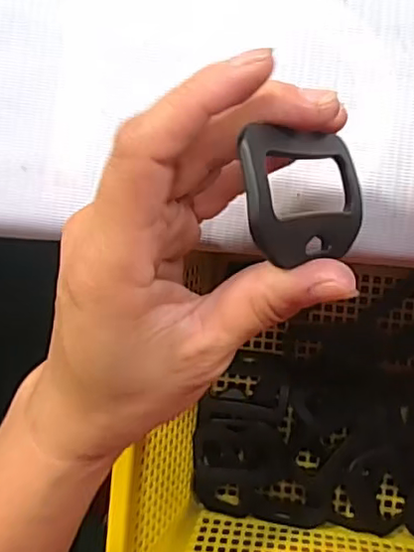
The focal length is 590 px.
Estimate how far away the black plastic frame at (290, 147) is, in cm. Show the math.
Edge pixels: (287, 127), (288, 270)
Actual size ≈ 4.4 cm
Apparent size = √((288 − 287)² + (270 − 127)²) = 143 px
Distance = focal length × actual size / apparent size = 590 × 4.4 / 143 = 18.2 cm
